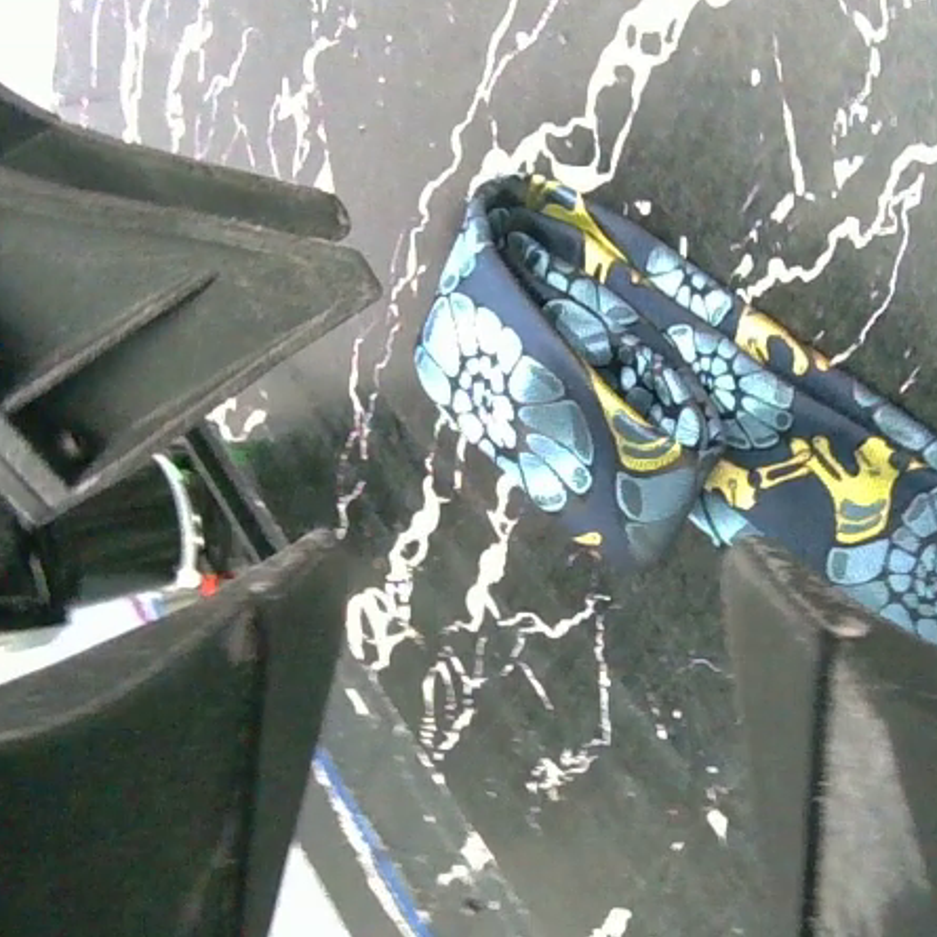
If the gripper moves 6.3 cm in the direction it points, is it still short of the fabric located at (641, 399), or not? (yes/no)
No
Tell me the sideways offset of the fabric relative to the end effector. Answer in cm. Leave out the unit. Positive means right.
2.1
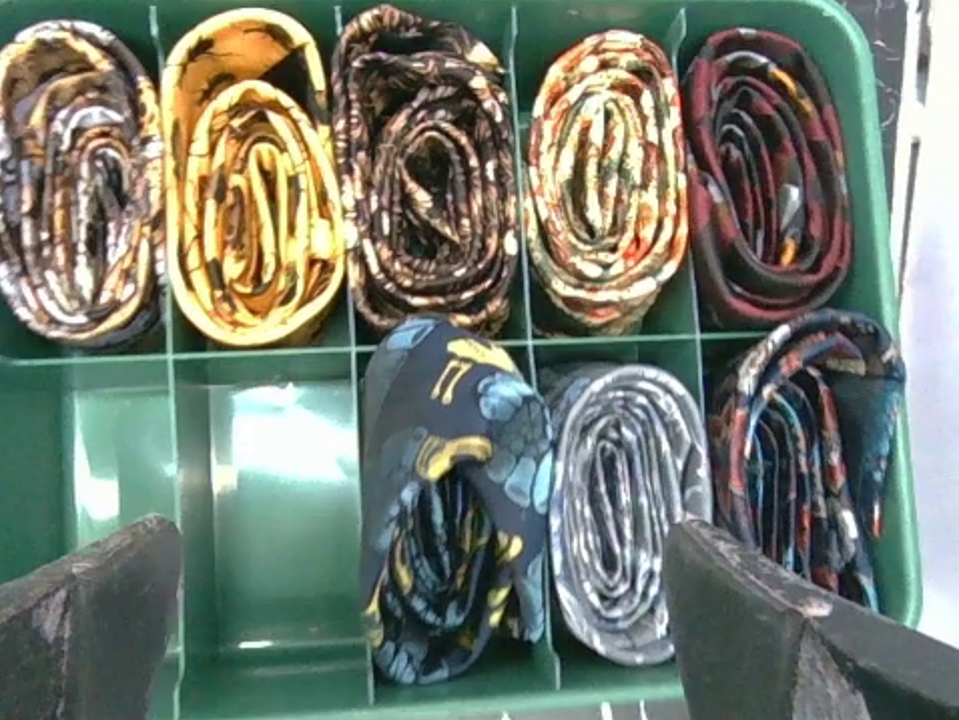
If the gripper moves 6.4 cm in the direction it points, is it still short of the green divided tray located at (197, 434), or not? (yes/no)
Yes
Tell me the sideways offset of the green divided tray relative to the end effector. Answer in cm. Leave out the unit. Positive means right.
-8.9
